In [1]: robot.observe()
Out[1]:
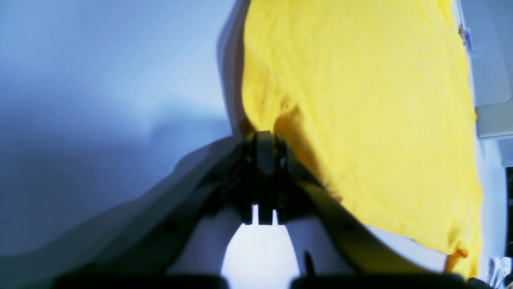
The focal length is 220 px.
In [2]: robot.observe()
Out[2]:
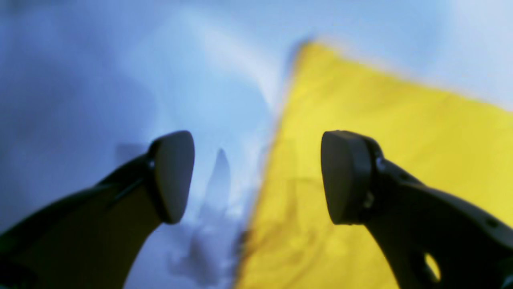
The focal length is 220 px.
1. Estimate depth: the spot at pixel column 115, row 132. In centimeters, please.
17.7
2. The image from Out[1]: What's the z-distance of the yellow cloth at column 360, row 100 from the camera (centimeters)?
19.8
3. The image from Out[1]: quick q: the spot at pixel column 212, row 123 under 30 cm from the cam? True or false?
True.
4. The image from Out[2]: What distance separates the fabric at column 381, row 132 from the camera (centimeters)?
16.3
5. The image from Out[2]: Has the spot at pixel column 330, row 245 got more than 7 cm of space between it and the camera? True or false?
True.
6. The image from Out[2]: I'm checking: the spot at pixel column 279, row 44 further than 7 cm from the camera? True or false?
True.
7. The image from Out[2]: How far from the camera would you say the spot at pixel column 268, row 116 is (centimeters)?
16.8
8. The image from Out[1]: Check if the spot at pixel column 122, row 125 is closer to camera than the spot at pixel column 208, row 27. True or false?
True.
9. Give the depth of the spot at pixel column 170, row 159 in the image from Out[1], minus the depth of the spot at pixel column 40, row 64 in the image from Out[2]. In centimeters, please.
-8.3
